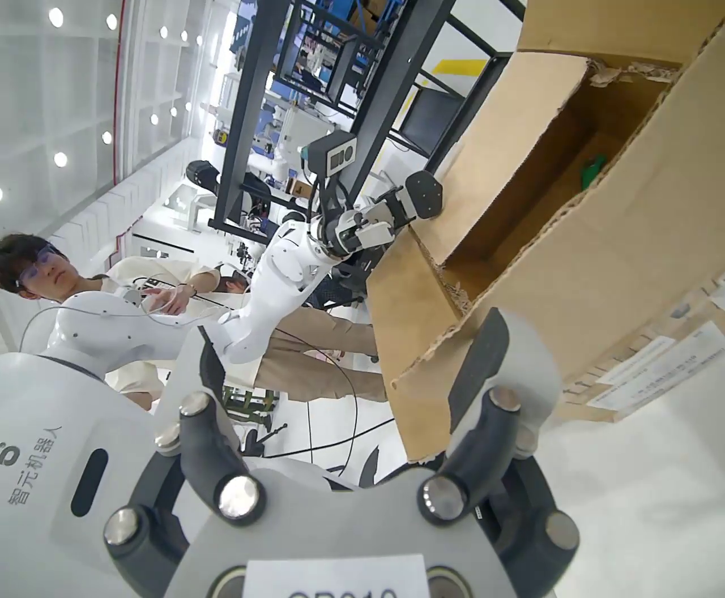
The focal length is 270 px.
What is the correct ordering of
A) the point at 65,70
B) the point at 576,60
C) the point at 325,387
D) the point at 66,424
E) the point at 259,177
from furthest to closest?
the point at 65,70 > the point at 259,177 > the point at 325,387 > the point at 66,424 > the point at 576,60

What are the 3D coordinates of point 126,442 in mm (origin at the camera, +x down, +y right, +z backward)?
(180, -271, -318)

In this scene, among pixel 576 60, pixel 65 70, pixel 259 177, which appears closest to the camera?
pixel 576 60

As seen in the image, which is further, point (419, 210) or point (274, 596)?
point (419, 210)

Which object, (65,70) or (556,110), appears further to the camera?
(65,70)

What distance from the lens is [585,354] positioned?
0.577ft

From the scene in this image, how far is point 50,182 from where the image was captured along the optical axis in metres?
3.388

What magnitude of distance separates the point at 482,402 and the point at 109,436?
42.4 cm

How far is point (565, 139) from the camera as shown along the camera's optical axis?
1.057 feet

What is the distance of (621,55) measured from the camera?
0.574 feet

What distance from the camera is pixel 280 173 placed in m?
1.425

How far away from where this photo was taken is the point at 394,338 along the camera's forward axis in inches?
13.31

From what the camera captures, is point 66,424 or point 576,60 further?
point 66,424

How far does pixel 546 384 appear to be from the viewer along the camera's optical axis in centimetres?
7.3

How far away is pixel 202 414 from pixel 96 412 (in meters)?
0.379

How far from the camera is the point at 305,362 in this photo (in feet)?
3.267

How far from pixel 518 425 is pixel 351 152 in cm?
35.2

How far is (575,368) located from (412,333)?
0.157 m

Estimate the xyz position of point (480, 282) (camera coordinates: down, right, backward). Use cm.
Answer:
(-1.3, 16.9, -35.6)

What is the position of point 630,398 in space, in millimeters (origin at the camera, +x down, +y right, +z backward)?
(92, 243, -219)

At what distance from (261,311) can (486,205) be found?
1.432ft

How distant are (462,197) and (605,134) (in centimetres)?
19.4

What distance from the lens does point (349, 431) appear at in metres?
1.600
